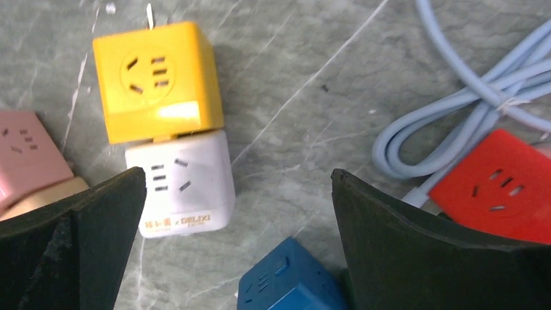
[request] Which direction, right or left as seen by the camera, moves the pink cube @ <0, 161> horizontally farther from the yellow cube plug?
[reply] Left
[request] In a horizontally flipped copy of this photo, which side would the pink cube @ <0, 161> be on compared with the yellow cube plug, right or left?
[reply] Right
